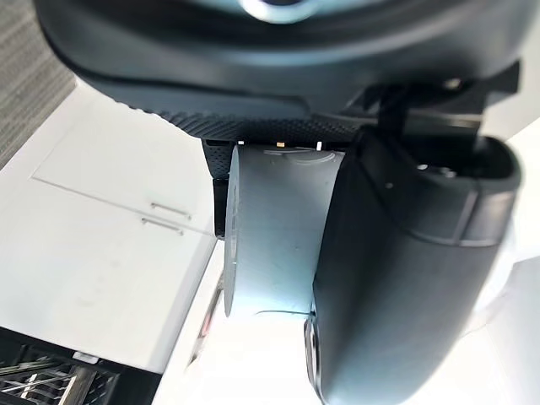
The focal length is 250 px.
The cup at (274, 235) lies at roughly 74 millimeters from the camera.
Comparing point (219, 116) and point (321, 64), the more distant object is point (219, 116).
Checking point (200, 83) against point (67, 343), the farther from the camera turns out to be point (67, 343).
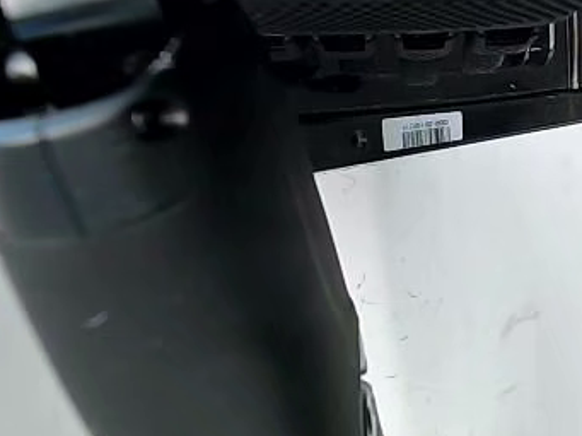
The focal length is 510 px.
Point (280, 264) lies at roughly 62 millimeters from the camera.
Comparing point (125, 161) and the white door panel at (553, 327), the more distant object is the white door panel at (553, 327).
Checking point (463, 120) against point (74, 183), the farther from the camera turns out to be point (463, 120).
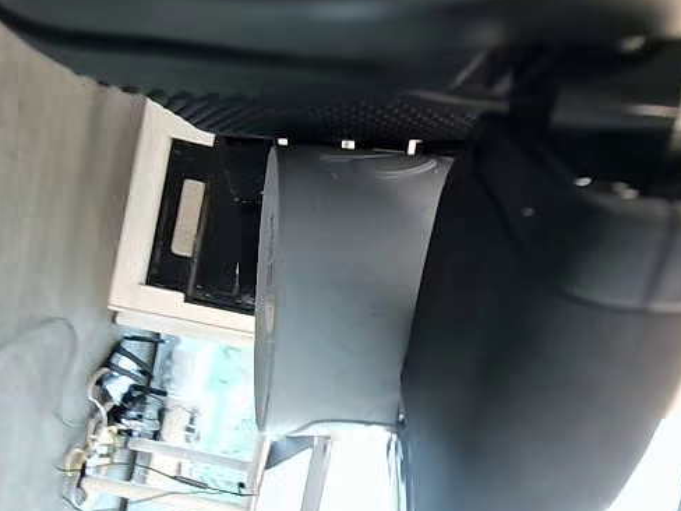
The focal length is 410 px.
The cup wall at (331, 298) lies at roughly 71 millimeters from the camera.
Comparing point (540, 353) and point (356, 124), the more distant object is point (356, 124).
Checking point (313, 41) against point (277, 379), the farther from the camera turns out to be point (277, 379).
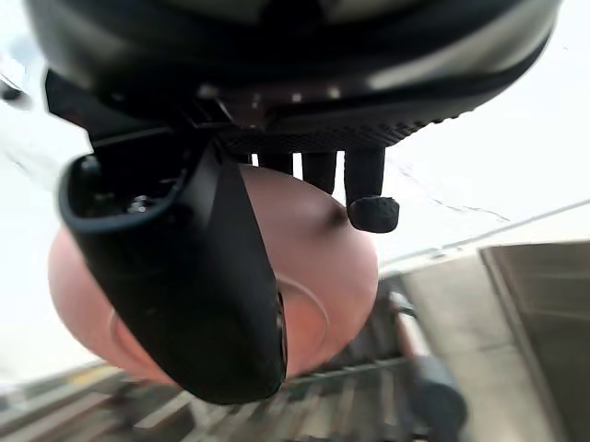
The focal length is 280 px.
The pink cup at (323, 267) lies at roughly 109 millimeters from the camera.
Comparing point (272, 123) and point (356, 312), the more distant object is point (356, 312).
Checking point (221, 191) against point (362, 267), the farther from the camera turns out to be point (362, 267).
